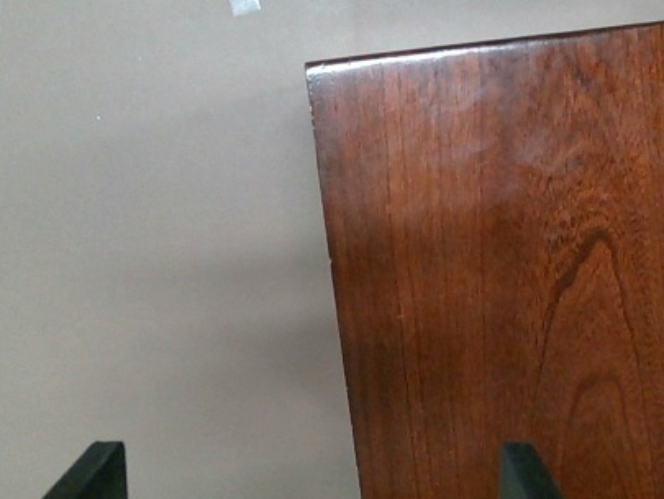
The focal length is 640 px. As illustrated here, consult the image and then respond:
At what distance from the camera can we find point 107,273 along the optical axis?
0.59 m

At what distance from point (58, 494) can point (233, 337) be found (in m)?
0.47

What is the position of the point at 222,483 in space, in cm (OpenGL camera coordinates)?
(-10.7, -22.8, -63.6)

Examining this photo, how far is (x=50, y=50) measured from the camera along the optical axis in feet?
1.79

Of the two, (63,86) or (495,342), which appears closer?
(495,342)

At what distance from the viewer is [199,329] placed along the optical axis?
60.0cm

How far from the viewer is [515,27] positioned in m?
0.53

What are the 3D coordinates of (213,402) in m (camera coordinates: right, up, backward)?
(-0.112, -0.145, -0.616)

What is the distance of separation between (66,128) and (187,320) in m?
0.20

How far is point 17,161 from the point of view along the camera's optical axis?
1.863 feet

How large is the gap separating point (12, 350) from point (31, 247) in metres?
0.10

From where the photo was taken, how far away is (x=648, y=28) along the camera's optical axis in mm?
336

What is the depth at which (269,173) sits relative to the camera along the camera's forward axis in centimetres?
56.6

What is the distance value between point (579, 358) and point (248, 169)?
12.63 inches

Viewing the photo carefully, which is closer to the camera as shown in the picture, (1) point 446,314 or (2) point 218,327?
(1) point 446,314

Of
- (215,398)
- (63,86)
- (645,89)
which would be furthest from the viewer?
(215,398)

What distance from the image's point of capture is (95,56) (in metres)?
0.55

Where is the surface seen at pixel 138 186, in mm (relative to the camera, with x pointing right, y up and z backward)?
(-172, 57, -571)

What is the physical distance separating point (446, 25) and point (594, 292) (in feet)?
0.91

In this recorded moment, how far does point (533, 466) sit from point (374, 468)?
0.28m

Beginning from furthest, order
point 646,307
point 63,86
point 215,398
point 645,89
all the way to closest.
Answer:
1. point 215,398
2. point 63,86
3. point 646,307
4. point 645,89

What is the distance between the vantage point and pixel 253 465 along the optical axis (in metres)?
0.63

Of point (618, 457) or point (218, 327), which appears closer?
point (618, 457)
